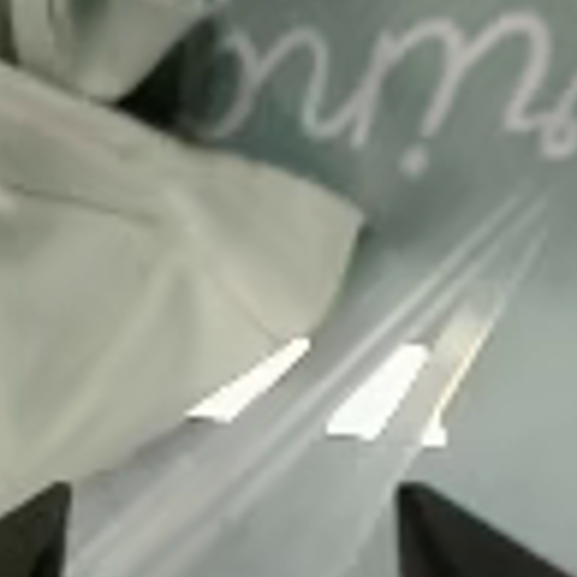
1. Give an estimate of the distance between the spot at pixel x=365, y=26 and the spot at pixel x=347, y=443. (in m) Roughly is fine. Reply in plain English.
Measured point to point, the spot at pixel x=365, y=26 and the spot at pixel x=347, y=443 are 0.07 m apart.
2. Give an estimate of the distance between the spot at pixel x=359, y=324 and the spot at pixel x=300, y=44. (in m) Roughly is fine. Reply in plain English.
Measured point to point, the spot at pixel x=359, y=324 and the spot at pixel x=300, y=44 are 0.04 m apart.
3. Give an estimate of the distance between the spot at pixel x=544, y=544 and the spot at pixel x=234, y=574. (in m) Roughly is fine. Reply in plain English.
Measured point to point, the spot at pixel x=544, y=544 and the spot at pixel x=234, y=574 are 0.07 m apart.
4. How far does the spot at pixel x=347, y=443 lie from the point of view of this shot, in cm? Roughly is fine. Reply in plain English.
The depth of the spot at pixel x=347, y=443 is 22 cm.
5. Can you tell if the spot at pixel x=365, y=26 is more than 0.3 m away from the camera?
no
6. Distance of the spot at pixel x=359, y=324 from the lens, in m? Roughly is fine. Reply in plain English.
The camera is separated from the spot at pixel x=359, y=324 by 0.21 m.
